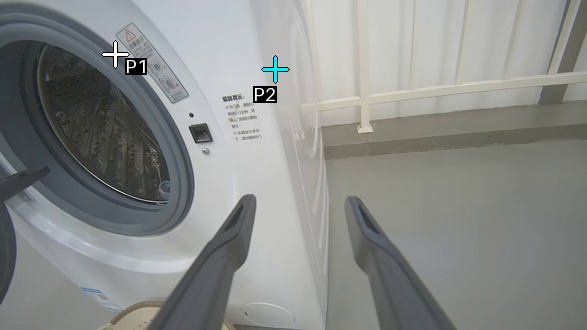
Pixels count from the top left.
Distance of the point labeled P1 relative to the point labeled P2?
162 millimeters

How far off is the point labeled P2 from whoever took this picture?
207 millimeters

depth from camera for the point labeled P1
216 millimeters

